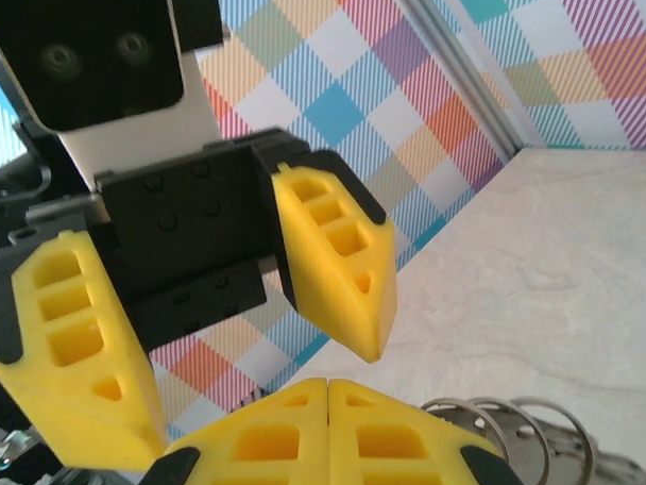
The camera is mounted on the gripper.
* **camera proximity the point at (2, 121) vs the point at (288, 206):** point at (288, 206)
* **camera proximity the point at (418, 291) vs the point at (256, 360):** point at (418, 291)
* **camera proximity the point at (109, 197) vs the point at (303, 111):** point at (109, 197)
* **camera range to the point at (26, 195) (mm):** 220
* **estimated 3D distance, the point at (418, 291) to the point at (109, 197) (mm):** 647
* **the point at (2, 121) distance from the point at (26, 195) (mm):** 571
